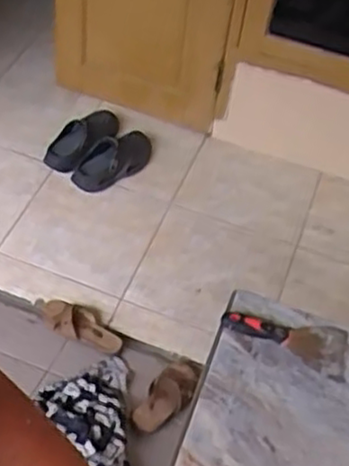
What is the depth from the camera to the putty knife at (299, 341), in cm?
115.7
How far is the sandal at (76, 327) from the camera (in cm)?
190.6
